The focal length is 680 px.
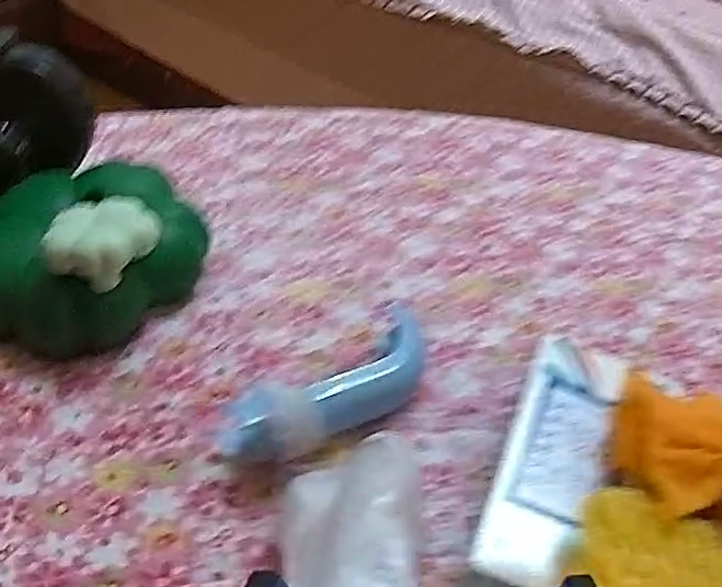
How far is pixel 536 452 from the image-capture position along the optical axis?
168 mm

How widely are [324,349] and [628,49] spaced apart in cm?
74.5

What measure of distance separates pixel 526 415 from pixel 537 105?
72.2 centimetres

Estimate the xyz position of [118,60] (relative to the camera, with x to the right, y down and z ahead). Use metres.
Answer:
(-0.560, -0.553, 1.430)

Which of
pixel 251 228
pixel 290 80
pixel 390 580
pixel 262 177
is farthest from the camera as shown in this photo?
pixel 290 80

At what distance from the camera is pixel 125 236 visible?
0.649ft

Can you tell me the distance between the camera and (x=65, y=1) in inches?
56.93

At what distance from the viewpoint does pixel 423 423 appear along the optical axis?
0.197m

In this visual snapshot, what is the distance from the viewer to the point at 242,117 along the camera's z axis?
333mm

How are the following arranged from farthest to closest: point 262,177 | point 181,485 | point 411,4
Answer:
point 411,4, point 262,177, point 181,485

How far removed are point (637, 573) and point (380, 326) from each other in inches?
4.89

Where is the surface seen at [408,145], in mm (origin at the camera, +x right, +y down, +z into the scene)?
(22, -72, 321)

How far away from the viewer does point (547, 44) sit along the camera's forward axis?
0.807m

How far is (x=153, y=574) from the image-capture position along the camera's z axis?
154mm

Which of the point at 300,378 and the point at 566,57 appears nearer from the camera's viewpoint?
the point at 300,378

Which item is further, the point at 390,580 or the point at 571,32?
the point at 571,32

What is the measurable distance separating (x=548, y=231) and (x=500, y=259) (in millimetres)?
34

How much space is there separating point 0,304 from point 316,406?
0.114 m

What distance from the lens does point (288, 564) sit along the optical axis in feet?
0.463

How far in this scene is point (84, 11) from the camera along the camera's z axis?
1402mm

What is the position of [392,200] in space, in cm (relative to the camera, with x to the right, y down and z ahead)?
(1.3, -3.9, 28.4)

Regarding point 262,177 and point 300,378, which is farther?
point 262,177

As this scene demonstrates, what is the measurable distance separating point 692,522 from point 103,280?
0.178m
